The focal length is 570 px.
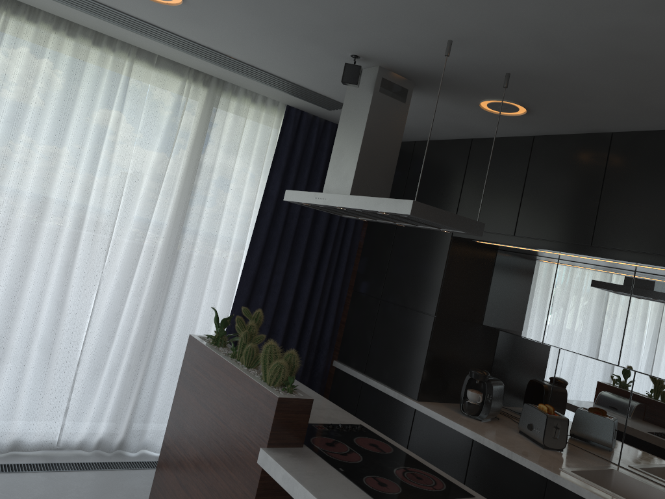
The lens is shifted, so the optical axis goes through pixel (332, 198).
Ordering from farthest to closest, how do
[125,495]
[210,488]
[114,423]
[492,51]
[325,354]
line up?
1. [325,354]
2. [114,423]
3. [125,495]
4. [210,488]
5. [492,51]

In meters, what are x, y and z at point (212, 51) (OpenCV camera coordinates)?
(-0.69, -0.84, 3.28)

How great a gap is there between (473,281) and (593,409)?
106 cm

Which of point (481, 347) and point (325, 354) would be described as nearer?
point (481, 347)

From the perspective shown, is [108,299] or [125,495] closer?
[125,495]

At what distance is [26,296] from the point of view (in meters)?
3.41

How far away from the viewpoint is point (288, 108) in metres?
4.26

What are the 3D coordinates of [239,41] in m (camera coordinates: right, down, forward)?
(-0.49, -0.83, 3.02)

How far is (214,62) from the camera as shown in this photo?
139 inches

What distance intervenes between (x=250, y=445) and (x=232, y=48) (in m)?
2.02

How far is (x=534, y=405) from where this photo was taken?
138 inches

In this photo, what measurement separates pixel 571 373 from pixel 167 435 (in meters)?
2.49

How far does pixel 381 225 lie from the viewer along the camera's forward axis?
14.7 ft

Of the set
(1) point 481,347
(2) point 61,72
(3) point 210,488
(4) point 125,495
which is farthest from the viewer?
(1) point 481,347

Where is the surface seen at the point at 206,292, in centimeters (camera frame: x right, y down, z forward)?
(-89, 66, 404)

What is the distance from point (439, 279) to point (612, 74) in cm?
187

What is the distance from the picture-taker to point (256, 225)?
413 cm

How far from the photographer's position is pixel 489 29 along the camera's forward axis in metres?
2.21

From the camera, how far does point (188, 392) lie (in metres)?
3.03

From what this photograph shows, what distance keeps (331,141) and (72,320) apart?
7.16ft

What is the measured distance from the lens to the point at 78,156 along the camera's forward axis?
3.48m

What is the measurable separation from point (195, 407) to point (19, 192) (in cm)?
162
